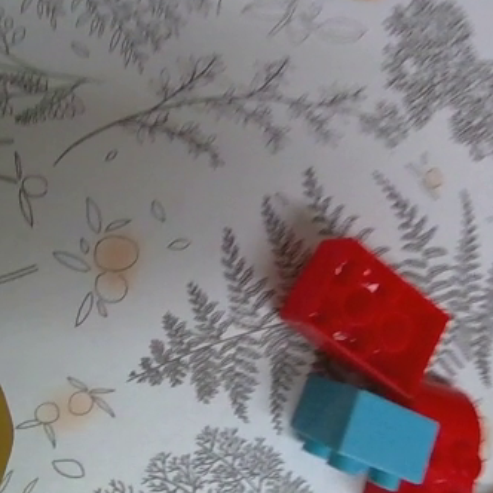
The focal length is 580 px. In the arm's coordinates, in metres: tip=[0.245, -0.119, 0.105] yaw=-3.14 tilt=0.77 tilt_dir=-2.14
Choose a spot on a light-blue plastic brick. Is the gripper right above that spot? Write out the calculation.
Light-blue plastic brick: pixel (366, 429)
Going straight down, the gripper lands at: (152, 355)
Gap right in the image ≈ 0.055 m
Gap up in the image ≈ -0.021 m
Image right, in the arm's axes = (cos(yaw), sin(yaw)) = (cos(-3.14), sin(-3.14)) = (-1.000, -0.002)
Image up, in the arm's axes = (-sin(yaw), cos(yaw)) = (0.002, -1.000)
Move = gap right × image right + gap up × image up = 0.055 × (-1.000, -0.002) + (-0.021) × (0.002, -1.000) = (-0.055, 0.021) m
New position = tip + move = (0.245, -0.119) + (-0.055, 0.021) = (0.190, -0.098) m
Distance to move = √((-0.055)² + 0.021²) = 0.059 m
Lined up (within 0.02 m)? 0.059 ≥ 0.02, so no
